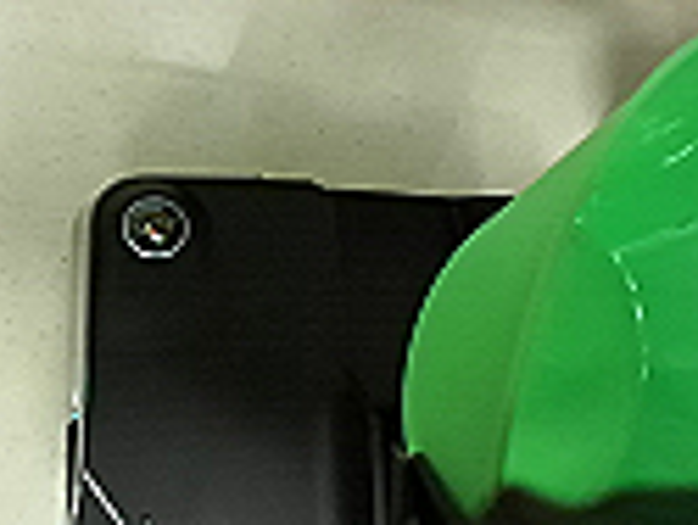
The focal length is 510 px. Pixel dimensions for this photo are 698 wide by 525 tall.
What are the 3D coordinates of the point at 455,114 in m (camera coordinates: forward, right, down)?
(0.964, 0.202, -0.282)

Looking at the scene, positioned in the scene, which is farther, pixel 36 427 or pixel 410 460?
pixel 36 427

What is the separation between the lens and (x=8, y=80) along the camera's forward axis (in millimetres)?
680

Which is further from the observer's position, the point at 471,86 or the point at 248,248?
the point at 471,86

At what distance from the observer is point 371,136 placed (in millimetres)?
888

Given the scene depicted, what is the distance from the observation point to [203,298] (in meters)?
0.445

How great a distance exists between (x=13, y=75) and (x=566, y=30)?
105.7 cm

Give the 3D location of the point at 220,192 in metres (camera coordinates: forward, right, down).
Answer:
(0.473, -0.120, -0.065)

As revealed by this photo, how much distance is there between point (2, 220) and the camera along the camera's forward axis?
2.137 feet

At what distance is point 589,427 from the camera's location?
0.183m

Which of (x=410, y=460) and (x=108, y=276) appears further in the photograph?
(x=108, y=276)

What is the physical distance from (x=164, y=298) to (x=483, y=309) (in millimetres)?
364

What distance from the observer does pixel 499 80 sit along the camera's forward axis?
1019 mm

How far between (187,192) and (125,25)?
0.450 m

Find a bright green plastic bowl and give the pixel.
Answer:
(661, 293)

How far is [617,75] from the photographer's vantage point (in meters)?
1.155

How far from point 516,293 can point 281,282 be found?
0.370 meters

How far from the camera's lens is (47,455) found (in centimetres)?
62.9
